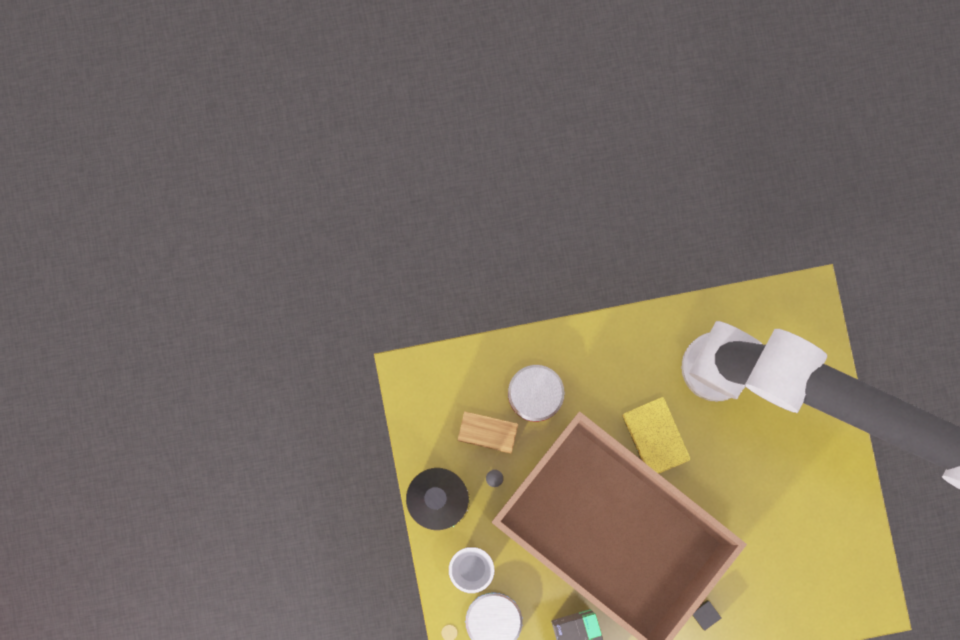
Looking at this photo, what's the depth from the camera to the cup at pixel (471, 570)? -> The cup at pixel (471, 570) sits about 295 cm away.
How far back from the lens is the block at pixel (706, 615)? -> I'd say 292 cm.
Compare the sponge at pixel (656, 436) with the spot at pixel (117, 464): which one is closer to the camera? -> the sponge at pixel (656, 436)
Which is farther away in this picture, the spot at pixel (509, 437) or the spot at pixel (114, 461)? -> Farther: the spot at pixel (114, 461)
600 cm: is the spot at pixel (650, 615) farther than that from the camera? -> Nope.
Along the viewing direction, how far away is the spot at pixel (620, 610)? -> It's about 295 cm away.
